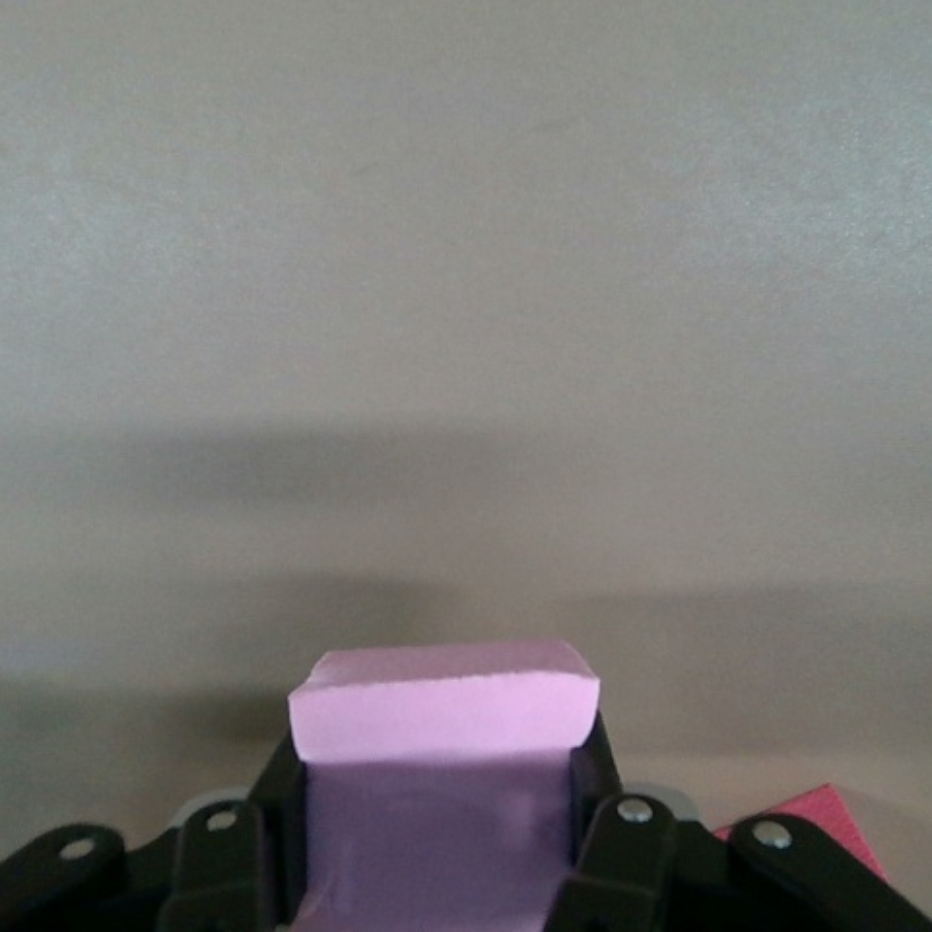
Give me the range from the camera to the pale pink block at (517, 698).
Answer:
Approx. 133 millimetres
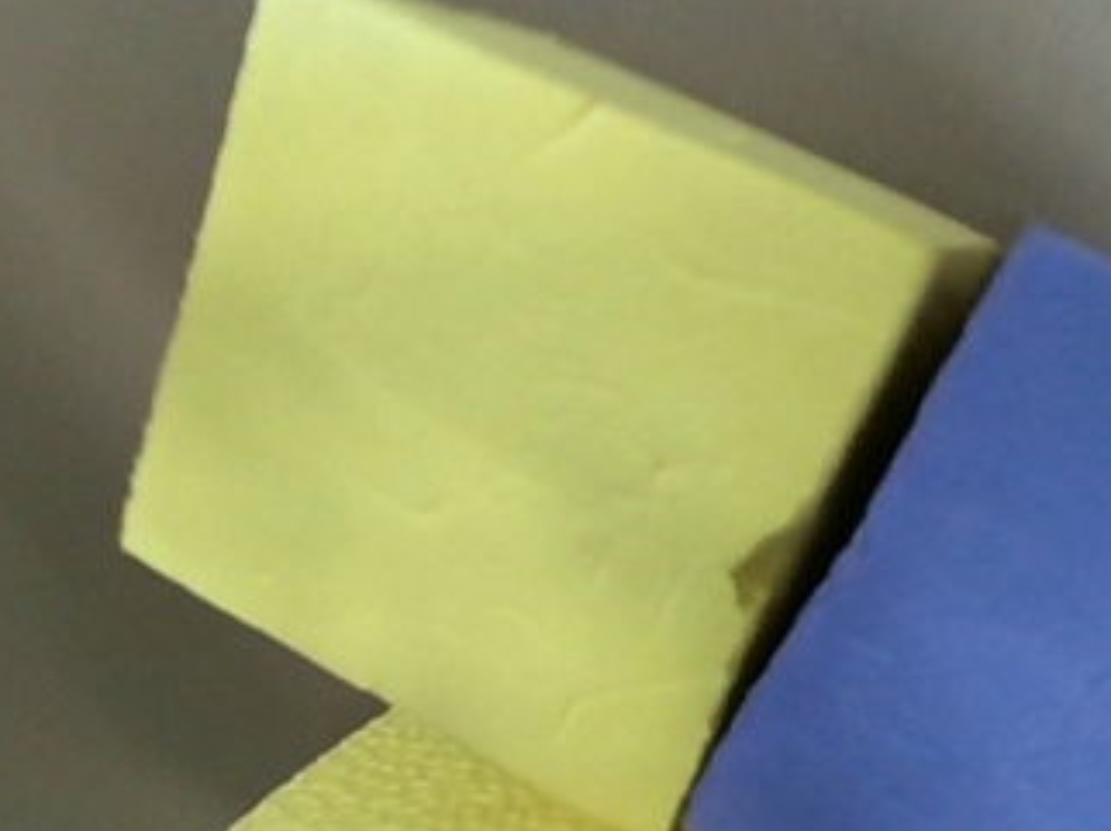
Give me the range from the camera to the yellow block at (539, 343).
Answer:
Approx. 111 millimetres
